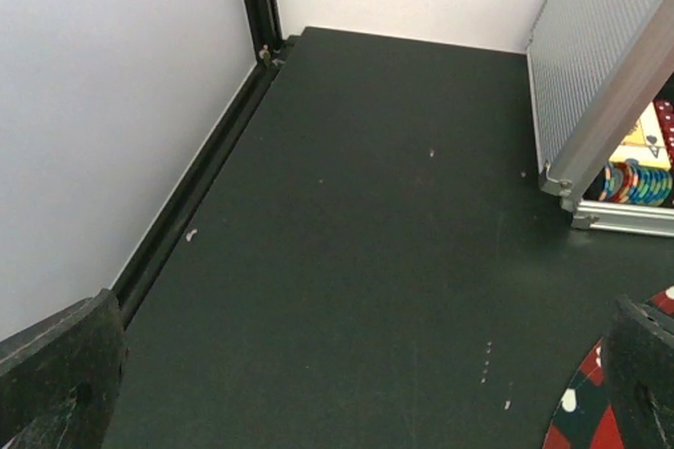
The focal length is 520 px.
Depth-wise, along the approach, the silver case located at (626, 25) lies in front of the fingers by 25 centimeters.
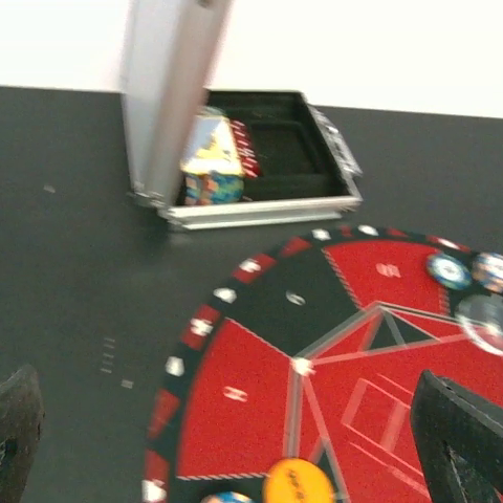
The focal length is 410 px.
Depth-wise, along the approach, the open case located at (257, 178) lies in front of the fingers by 37 centimeters.
